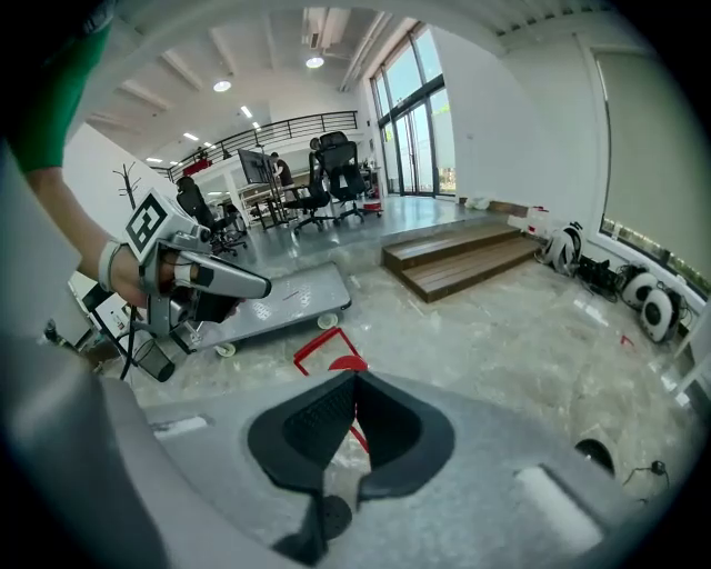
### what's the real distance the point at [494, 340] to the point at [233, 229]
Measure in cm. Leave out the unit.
494.9

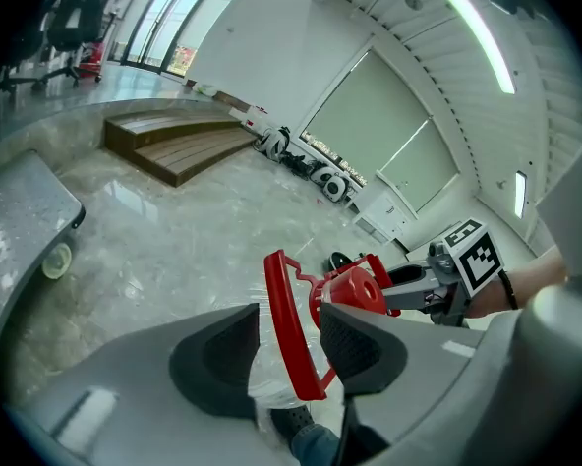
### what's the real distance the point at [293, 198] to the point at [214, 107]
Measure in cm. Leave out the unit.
166.4

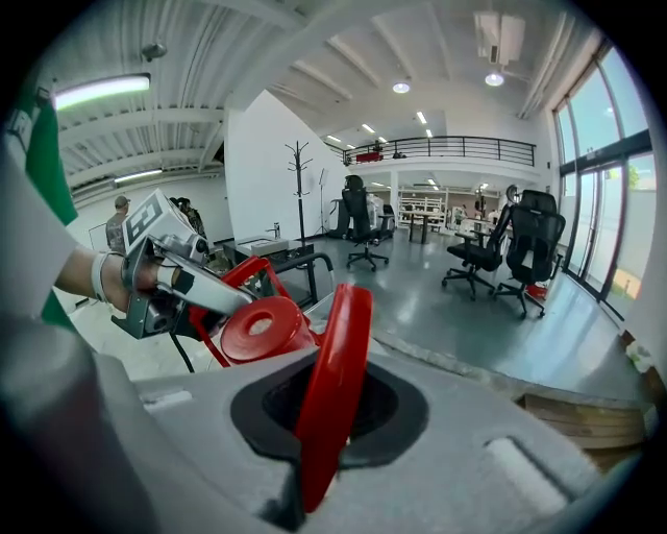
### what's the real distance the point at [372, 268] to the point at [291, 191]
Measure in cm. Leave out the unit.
219.9

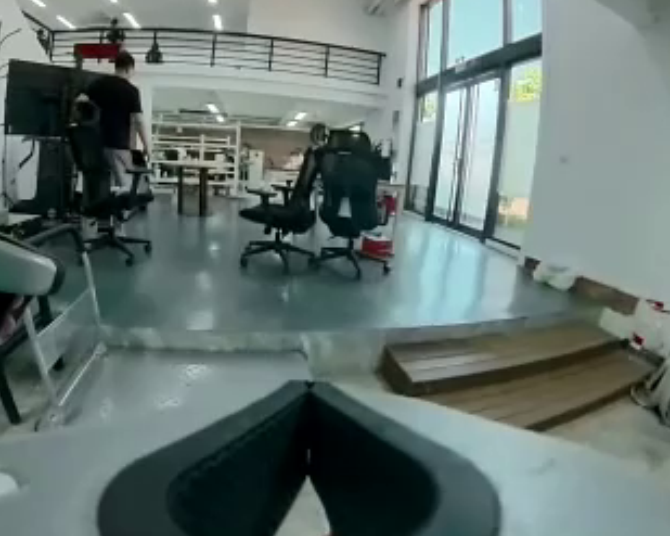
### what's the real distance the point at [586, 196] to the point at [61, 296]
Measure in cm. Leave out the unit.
414.6

